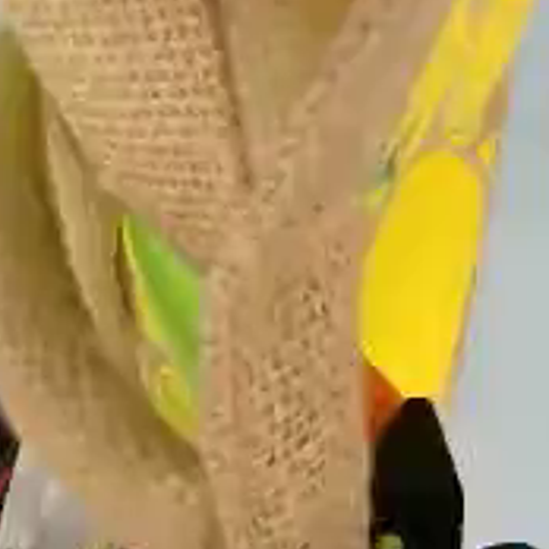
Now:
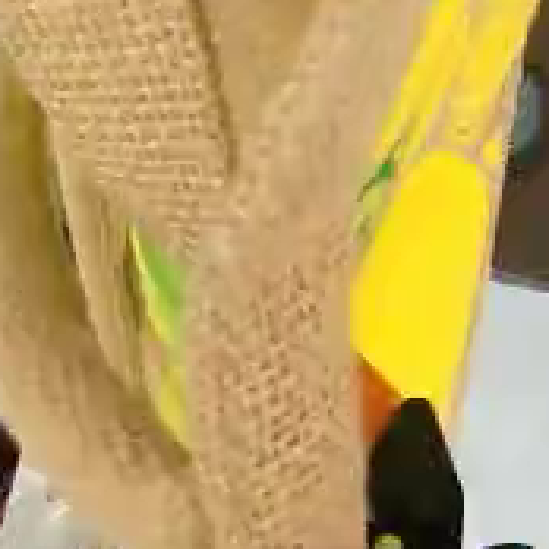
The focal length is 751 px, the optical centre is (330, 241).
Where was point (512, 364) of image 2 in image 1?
out of view
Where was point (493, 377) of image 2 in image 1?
out of view
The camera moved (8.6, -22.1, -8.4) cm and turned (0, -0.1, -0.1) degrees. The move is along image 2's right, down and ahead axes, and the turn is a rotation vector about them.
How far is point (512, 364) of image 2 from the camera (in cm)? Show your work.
Same point in image 1: out of view, so can't triangulate
Depth ≈ 137.8 cm
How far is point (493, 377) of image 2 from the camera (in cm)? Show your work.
Same point in image 1: out of view, so can't triangulate
Depth ≈ 138.4 cm
